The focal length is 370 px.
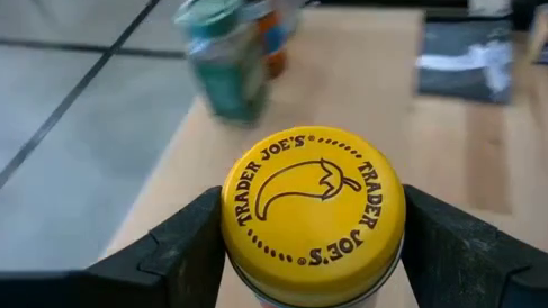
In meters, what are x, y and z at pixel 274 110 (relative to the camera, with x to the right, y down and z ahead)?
(0.000, -0.039, 0.324)

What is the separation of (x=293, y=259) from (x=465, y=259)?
0.035 m

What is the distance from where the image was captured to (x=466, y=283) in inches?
2.67

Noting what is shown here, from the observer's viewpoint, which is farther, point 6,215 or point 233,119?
point 6,215

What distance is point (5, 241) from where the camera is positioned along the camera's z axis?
4.564 ft

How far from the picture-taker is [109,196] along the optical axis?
1431 mm

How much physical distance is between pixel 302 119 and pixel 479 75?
324 millimetres

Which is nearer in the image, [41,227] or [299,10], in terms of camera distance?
[299,10]

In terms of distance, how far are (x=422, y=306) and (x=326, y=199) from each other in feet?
0.111

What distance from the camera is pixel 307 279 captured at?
79 mm

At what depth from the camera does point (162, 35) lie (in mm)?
2083

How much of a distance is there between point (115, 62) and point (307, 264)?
2175 mm

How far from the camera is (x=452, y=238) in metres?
0.071

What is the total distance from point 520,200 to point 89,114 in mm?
1816

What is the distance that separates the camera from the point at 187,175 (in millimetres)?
296

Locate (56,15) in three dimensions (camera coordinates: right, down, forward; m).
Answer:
(-1.497, -0.958, 2.481)

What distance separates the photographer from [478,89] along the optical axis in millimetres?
477

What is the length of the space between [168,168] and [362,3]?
495 millimetres

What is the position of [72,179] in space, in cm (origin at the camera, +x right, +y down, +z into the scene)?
(-83.5, 10.4, 152.2)

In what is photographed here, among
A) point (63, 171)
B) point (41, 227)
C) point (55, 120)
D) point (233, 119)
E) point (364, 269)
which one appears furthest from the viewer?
point (55, 120)

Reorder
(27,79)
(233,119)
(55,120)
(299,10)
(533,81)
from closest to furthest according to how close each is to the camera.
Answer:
(233,119) < (299,10) < (533,81) < (55,120) < (27,79)

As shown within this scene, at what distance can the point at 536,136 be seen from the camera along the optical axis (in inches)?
16.77
